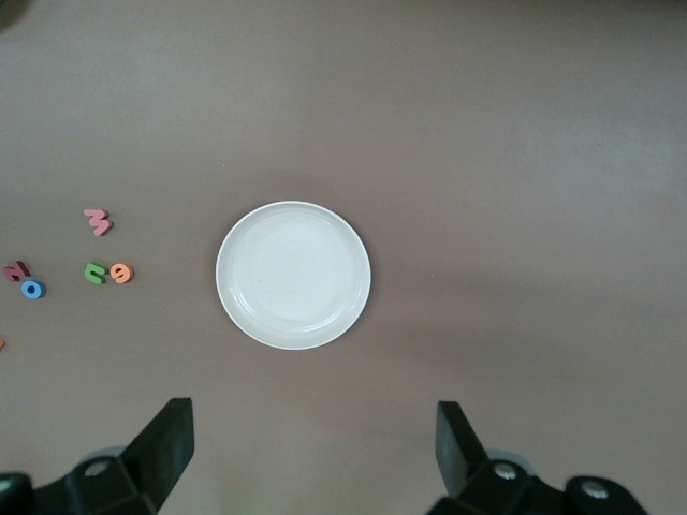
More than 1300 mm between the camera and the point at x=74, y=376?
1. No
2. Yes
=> 1
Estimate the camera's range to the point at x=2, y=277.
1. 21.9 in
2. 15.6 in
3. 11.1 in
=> 1
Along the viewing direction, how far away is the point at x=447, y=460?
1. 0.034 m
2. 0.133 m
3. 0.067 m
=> 2
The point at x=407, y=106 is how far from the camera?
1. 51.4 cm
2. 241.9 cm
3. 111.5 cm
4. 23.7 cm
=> 1
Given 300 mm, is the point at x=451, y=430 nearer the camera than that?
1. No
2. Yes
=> 2
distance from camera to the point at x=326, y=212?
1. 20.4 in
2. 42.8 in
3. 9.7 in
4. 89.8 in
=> 1
